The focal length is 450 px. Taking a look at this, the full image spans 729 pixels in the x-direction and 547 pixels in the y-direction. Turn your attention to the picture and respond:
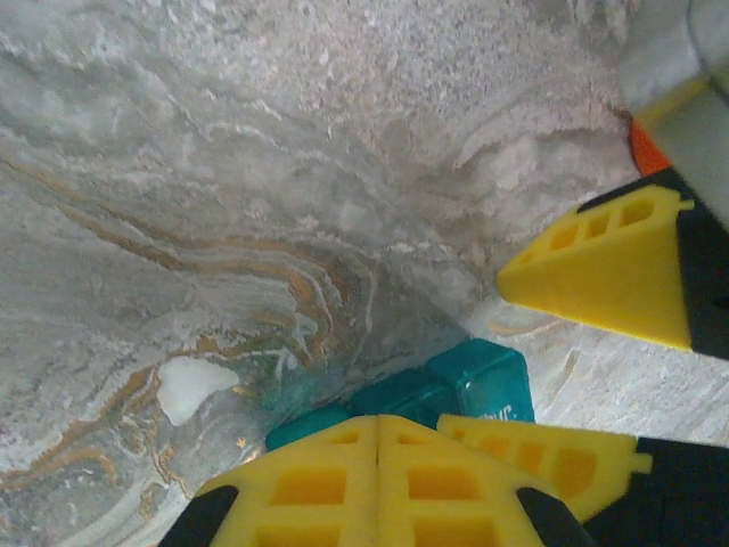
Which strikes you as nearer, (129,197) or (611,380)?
(129,197)

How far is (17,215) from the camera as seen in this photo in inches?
4.13

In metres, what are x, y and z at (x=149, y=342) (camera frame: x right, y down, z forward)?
(-0.060, 0.019, 0.121)

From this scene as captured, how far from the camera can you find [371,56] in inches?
5.42

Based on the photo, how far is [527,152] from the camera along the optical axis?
16.8cm

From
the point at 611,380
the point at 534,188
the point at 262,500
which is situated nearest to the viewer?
the point at 262,500

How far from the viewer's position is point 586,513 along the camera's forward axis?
0.080m

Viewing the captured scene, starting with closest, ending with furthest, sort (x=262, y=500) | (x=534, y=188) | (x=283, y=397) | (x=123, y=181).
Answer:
1. (x=262, y=500)
2. (x=123, y=181)
3. (x=283, y=397)
4. (x=534, y=188)

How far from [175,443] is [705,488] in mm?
123

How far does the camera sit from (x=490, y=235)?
0.165m

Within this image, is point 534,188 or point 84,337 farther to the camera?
point 534,188

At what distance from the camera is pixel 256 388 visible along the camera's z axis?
135 mm

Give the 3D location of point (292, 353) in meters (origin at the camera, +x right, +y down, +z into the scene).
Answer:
(-0.024, 0.025, 0.138)

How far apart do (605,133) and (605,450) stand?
0.479ft

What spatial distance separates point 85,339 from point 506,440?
10.9cm

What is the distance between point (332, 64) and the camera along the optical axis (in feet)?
0.435

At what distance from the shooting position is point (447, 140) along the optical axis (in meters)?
0.153

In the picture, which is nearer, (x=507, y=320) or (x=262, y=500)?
(x=262, y=500)

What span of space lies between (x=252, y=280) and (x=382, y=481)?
0.256ft

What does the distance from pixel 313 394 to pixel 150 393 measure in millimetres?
47

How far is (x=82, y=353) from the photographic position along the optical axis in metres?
0.114

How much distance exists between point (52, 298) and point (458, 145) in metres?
0.129

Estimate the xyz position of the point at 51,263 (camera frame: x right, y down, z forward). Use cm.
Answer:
(-7.8, -0.3, 10.9)
